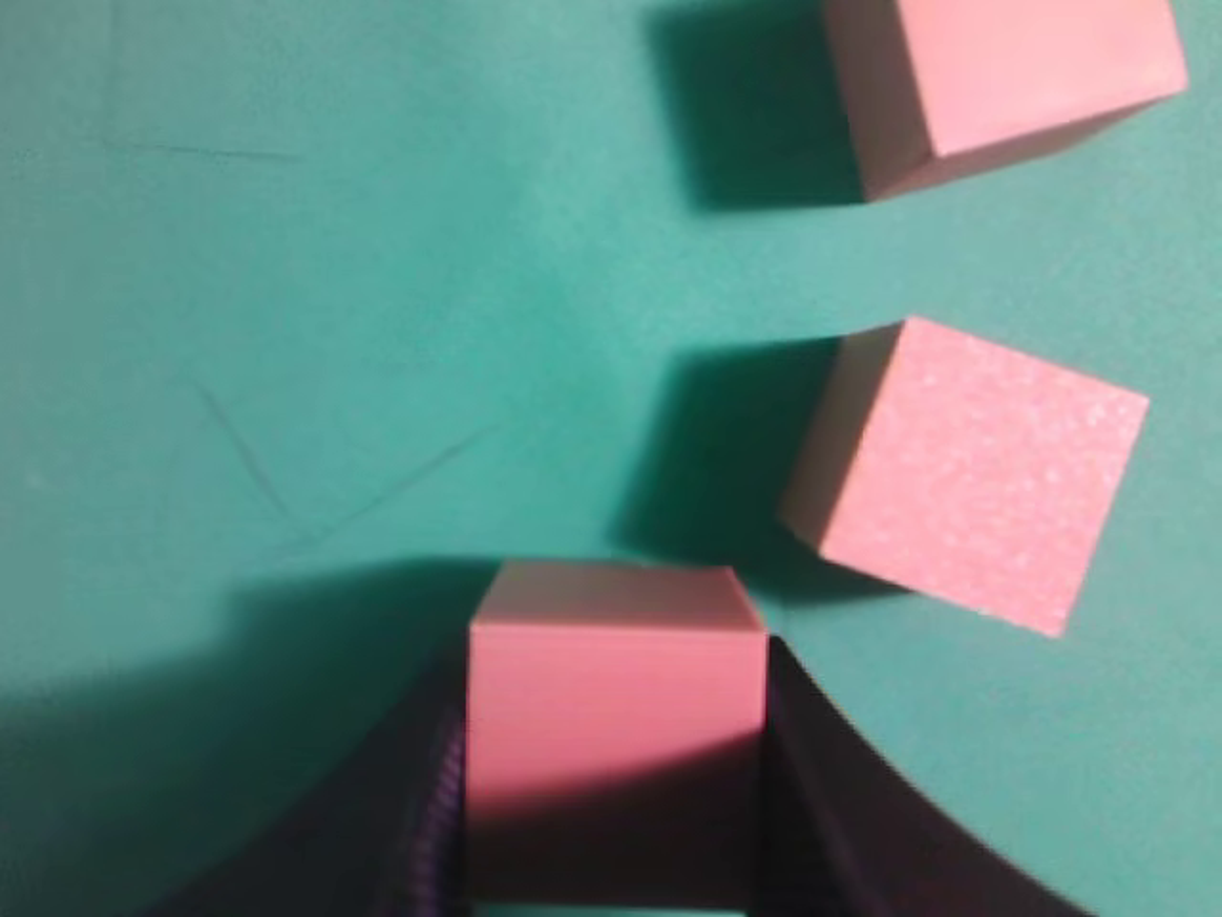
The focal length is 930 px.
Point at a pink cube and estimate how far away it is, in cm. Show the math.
Pixel: (957, 476)
Endpoints: (815, 416), (1104, 521)
Apparent size = √((1104 - 815)² + (521 - 416)²) = 307 px
Real size ≈ 3.9 cm
Depth = focal length · real size / apparent size = 930 · 3.9 / 307 = 11.8 cm
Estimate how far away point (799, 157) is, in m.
0.14
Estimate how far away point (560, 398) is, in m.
0.14
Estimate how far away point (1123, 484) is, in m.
0.14
